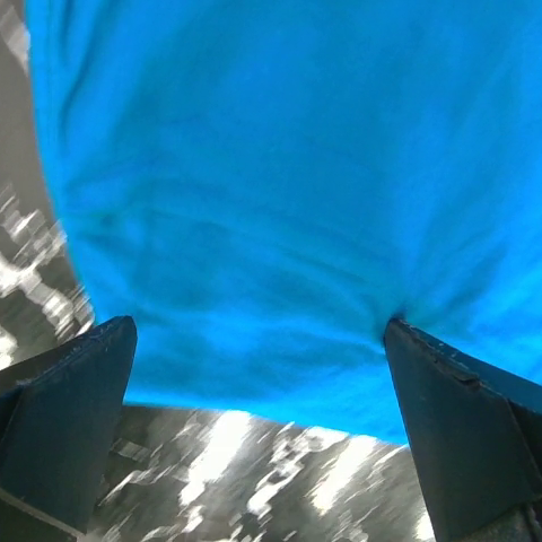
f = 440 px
the turquoise cloth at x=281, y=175 fingertip range = 5 cm
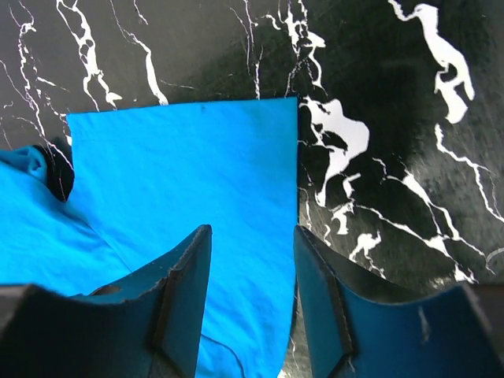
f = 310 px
the cloth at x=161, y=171 fingertip range = 9 cm
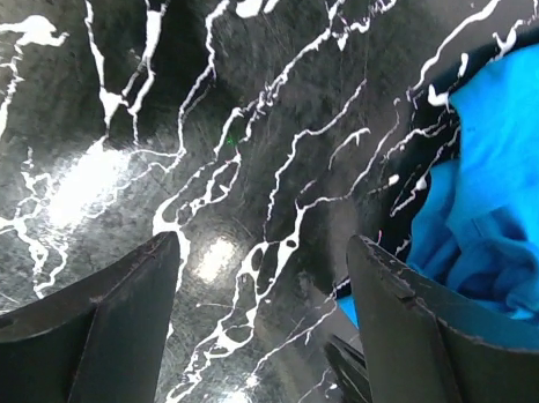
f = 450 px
the cloth at x=525, y=224 fingertip range = 17 cm
